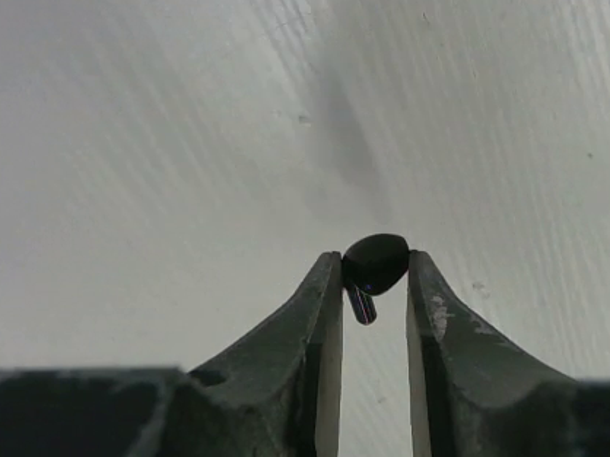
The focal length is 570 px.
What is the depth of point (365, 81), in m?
0.153
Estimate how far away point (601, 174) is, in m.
0.167
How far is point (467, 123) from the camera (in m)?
0.159
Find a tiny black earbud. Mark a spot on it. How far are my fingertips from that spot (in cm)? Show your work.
Where the fingertips would meet: pixel (374, 263), depth ≈ 14.9 cm
Tiny black earbud: pixel (377, 260), depth ≈ 14.3 cm
Ahead = object depth - fingertip depth = 14.3 - 14.9 = -0.6 cm
Right of the fingertips ≈ 0.1 cm
Down from the fingertips ≈ -0.2 cm
Straight-line distance = √(ahead² + right² + down²) = √((-0.6)² + 0.1² + (-0.2)²) = 0.6 cm
